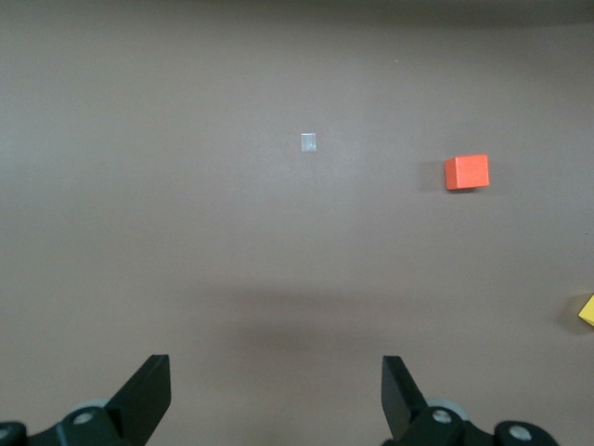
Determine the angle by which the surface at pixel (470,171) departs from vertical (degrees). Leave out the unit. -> 89
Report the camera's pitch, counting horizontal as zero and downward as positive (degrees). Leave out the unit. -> 86
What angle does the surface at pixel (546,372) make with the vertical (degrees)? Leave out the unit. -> 90
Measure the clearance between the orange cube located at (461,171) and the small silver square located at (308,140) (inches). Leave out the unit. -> 8.2
